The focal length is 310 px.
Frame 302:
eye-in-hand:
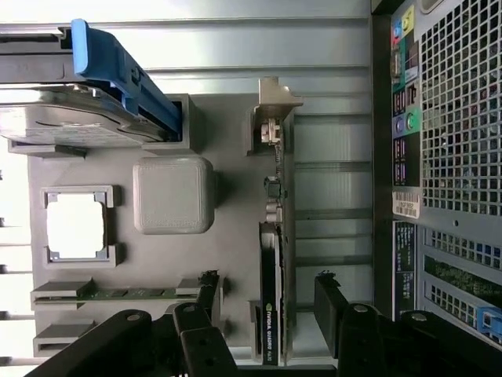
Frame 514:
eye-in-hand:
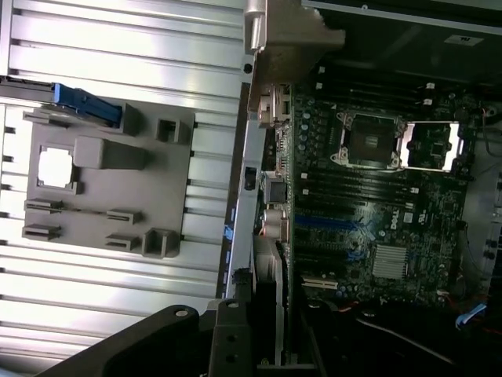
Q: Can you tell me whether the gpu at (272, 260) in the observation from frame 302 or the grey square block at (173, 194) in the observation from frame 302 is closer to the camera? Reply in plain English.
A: For the gpu at (272, 260) in the observation from frame 302 versus the grey square block at (173, 194) in the observation from frame 302, closer to the camera is the grey square block.
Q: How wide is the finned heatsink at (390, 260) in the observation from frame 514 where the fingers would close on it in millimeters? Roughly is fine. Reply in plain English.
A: The real width of the finned heatsink at (390, 260) in the observation from frame 514 is roughly 44mm.
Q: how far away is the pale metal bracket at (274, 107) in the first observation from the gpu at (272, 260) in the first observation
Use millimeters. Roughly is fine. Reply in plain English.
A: From the gpu at (272, 260) in the first observation to the pale metal bracket at (274, 107) in the first observation it is 88mm.
